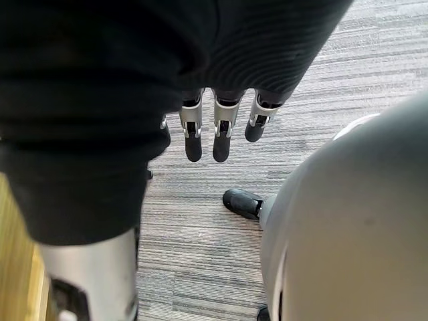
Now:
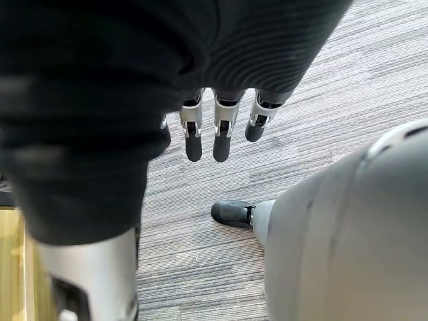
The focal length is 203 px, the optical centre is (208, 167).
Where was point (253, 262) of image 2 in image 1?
[249, 251]
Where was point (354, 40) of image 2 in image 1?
[411, 59]
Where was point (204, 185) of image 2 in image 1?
[222, 170]
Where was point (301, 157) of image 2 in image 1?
hidden
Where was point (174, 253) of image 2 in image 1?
[180, 225]
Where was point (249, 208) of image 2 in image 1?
[259, 202]
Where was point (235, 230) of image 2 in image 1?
[241, 219]
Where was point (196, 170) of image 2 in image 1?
hidden
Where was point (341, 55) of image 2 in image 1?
[394, 72]
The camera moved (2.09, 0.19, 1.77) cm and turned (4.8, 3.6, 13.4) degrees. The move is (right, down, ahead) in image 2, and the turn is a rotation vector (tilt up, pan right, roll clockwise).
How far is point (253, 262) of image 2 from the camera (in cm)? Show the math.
Same point in image 1: (249, 251)
Lens distortion: small
Without the rotation = (249, 251) rotated by (-4.8, -3.6, -13.4) degrees = (258, 259)
Shift in x = 258 - 253 = 5 px, too small to triangulate
Estimated depth ≈ 49.5 cm
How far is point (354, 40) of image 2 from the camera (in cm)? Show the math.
Same point in image 1: (411, 59)
Lens distortion: too large to triangulate
Estimated depth ≈ 52.7 cm
